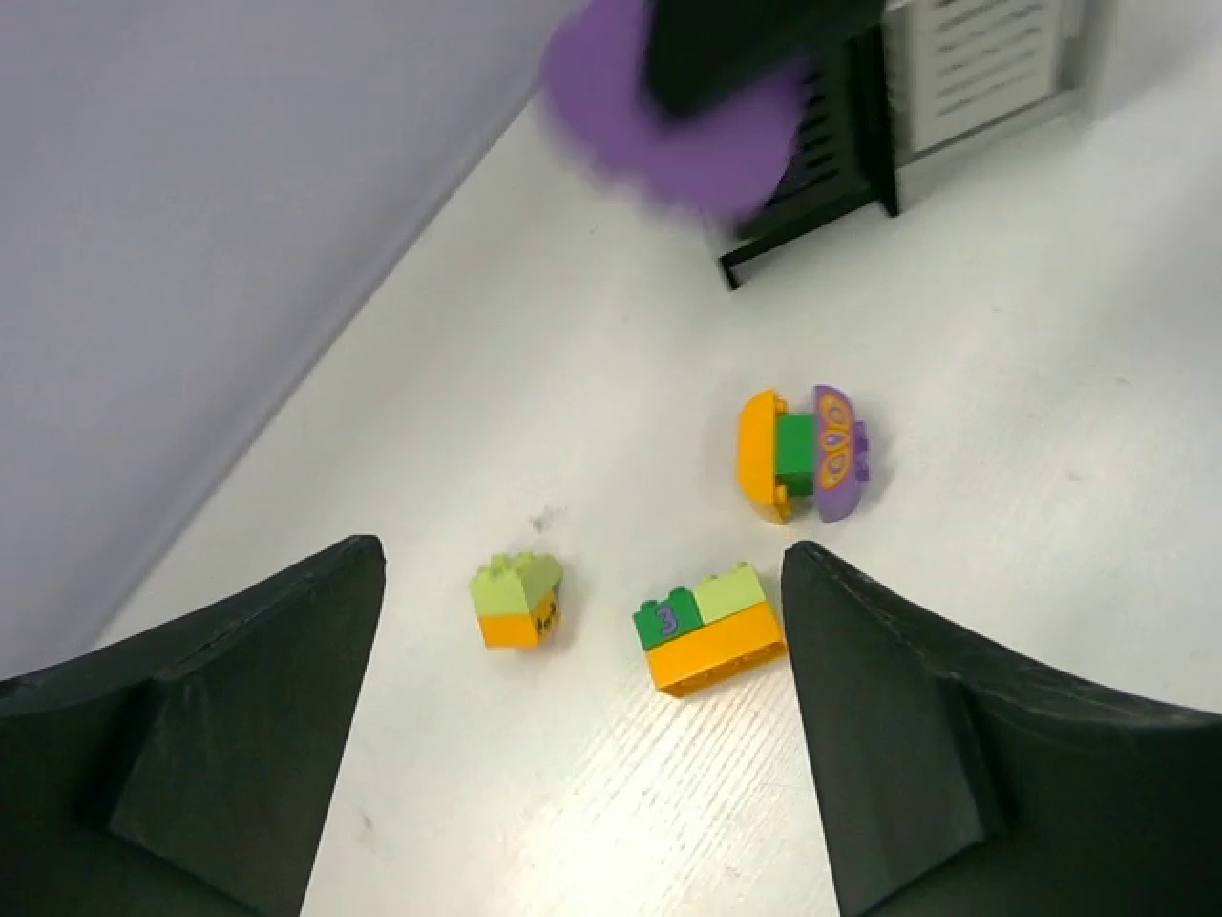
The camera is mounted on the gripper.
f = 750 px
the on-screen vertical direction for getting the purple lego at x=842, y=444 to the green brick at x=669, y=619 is down
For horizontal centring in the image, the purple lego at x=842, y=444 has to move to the left.
